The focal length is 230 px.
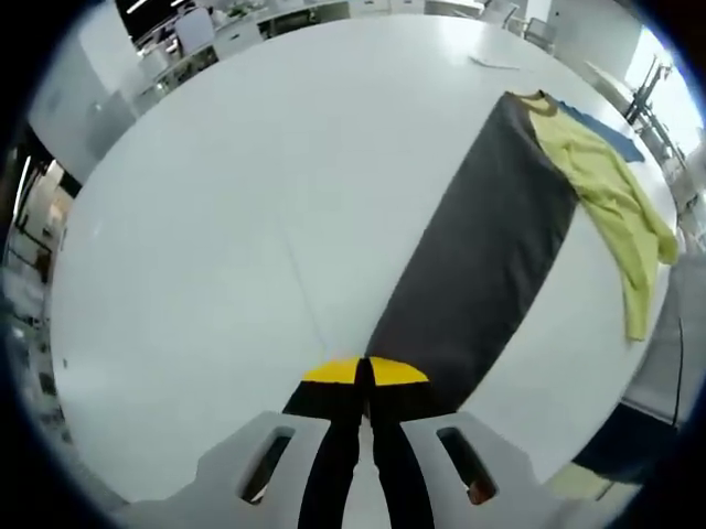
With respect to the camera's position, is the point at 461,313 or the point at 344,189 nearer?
the point at 461,313

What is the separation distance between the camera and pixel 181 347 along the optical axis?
15.7cm

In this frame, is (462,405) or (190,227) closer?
(462,405)

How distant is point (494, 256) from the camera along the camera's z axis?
6.50 inches

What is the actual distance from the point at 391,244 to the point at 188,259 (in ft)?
0.652

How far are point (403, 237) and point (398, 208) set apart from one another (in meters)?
0.027

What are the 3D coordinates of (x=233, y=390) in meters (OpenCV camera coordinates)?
(-0.102, 0.106, 0.143)

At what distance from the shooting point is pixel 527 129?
8.69 inches

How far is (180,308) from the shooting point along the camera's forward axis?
0.171 metres

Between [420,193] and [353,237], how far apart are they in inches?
2.79

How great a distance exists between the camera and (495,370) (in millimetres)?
136

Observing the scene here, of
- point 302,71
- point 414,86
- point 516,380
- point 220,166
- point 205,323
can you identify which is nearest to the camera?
point 516,380

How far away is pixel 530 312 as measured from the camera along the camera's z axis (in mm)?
148

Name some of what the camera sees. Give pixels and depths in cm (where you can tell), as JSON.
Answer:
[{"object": "blue strip", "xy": [605, 130]}, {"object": "long dark grey strip", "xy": [485, 259], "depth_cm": 16.5}, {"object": "yellow garment", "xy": [607, 187]}, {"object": "white bench", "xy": [254, 209], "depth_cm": 20.1}]

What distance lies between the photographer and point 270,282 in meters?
0.174

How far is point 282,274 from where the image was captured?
0.176 m

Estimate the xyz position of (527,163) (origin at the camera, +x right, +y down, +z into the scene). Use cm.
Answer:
(18.5, -10.5, 19.7)

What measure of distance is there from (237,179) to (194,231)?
0.244 feet
